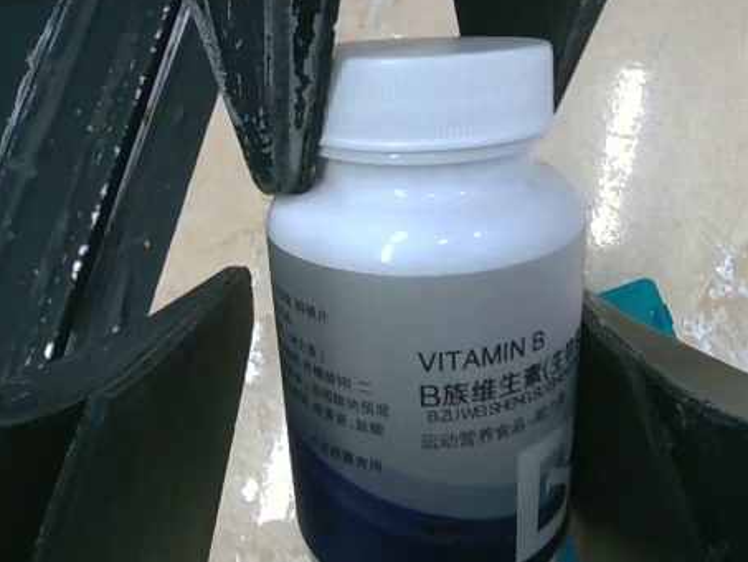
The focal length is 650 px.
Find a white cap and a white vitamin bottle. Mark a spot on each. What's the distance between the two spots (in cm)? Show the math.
White cap: at (435, 93), depth ≈ 8.3 cm
White vitamin bottle: at (426, 261), depth ≈ 8.4 cm
Offset across the image ≈ 2.2 cm
Depth offset = 8.4 - 8.3 = 0.1 cm
Distance = sqrt(offset across the image^2 + depth offset^2) = sqrt(2.2^2 + 0.1^2) = 2.2 cm
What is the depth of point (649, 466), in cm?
8.0
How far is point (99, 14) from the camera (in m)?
0.349
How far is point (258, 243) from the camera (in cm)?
31.1
